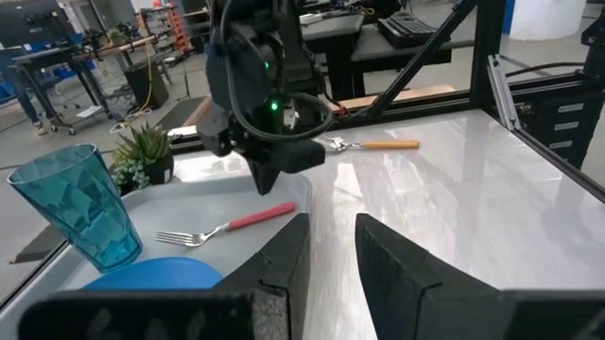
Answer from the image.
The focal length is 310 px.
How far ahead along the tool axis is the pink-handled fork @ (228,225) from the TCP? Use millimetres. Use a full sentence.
The pink-handled fork @ (228,225) lies ahead of the gripper tips, along the gripper axis, by 293 millimetres.

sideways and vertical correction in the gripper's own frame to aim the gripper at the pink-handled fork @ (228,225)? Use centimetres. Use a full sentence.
It's 12.2 centimetres to the left and 16.6 centimetres down in the gripper's frame.

